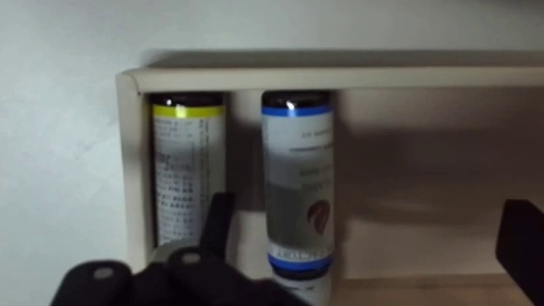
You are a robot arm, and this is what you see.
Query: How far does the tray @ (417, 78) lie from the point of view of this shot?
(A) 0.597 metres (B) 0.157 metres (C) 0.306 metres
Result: (B) 0.157 metres
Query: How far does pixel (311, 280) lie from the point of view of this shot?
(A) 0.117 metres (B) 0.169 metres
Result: (B) 0.169 metres
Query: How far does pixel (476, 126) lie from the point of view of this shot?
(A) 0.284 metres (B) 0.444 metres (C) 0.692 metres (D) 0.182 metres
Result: (D) 0.182 metres
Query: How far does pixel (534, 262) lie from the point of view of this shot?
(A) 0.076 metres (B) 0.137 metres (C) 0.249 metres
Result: (B) 0.137 metres
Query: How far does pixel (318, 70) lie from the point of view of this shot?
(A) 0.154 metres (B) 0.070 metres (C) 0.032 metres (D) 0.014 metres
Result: (A) 0.154 metres
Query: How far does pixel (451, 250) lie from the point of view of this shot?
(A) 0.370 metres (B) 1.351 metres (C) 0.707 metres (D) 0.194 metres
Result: (D) 0.194 metres
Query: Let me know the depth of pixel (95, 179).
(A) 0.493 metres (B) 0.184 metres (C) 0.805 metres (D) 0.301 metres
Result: (B) 0.184 metres
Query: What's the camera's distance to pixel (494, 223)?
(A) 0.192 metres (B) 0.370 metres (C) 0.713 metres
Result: (A) 0.192 metres
